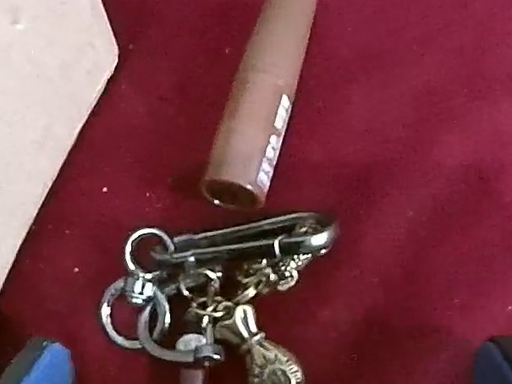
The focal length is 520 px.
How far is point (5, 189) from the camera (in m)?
0.115
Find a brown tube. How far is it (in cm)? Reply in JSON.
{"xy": [239, 174], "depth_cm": 12.3}
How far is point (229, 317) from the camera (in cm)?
11.5
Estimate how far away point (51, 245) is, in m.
0.130
